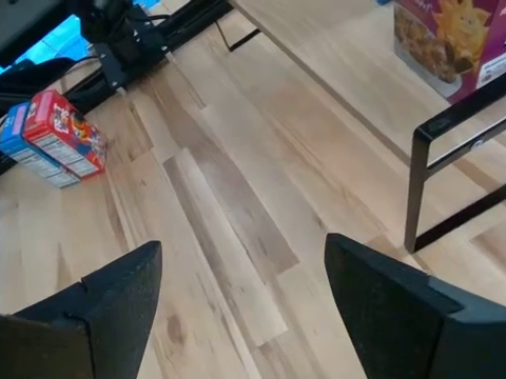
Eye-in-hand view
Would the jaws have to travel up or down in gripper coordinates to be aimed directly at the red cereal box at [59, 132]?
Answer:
down
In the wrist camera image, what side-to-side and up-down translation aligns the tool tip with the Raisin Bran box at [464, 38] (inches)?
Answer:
right 4.5 in, up 2.6 in
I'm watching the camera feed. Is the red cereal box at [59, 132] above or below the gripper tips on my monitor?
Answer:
above
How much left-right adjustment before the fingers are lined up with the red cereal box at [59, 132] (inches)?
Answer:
left 8.6 in
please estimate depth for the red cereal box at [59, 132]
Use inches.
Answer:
about 18.4 in
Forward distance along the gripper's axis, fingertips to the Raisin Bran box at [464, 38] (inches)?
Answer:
about 3.4 in
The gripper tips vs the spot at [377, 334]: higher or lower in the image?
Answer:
higher
